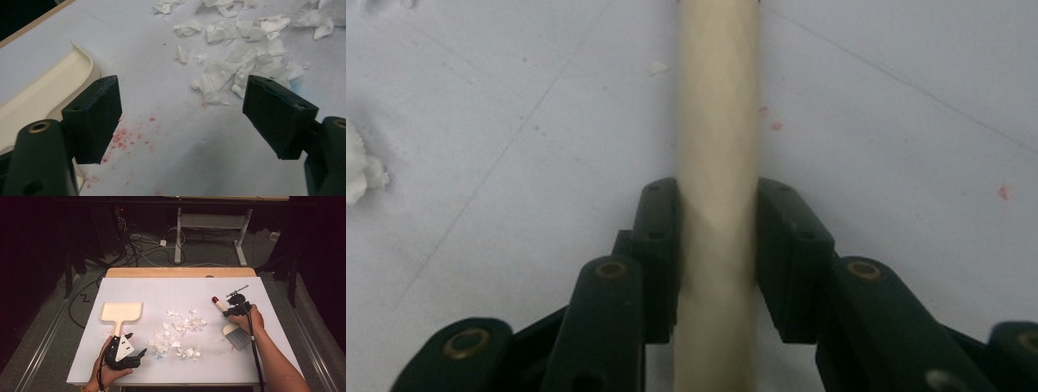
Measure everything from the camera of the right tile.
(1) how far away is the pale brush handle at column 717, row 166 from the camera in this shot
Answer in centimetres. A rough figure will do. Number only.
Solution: 9
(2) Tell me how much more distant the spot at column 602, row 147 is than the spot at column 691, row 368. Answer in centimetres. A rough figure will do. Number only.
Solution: 3
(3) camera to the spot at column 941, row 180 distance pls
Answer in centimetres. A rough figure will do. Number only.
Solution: 12
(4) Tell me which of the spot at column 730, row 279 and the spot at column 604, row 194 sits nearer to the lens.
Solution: spot at column 730, row 279
